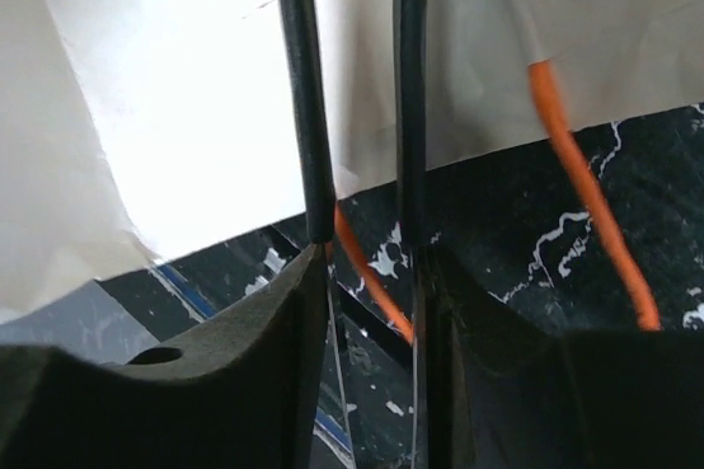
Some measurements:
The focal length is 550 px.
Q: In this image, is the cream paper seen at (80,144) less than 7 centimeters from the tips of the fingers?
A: nope
